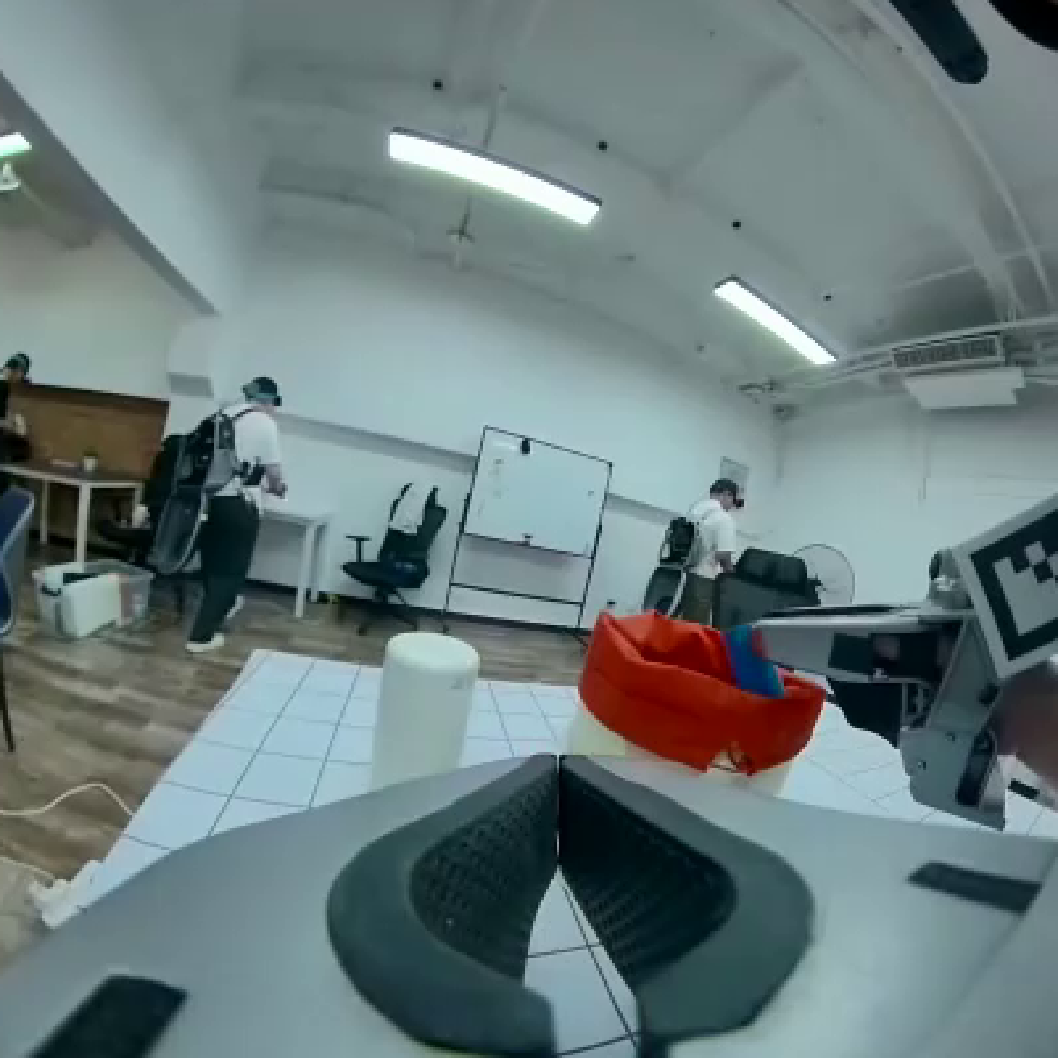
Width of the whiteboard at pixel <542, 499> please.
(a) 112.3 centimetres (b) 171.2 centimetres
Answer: (a) 112.3 centimetres
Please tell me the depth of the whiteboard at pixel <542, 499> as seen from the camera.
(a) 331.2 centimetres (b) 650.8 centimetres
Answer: (a) 331.2 centimetres
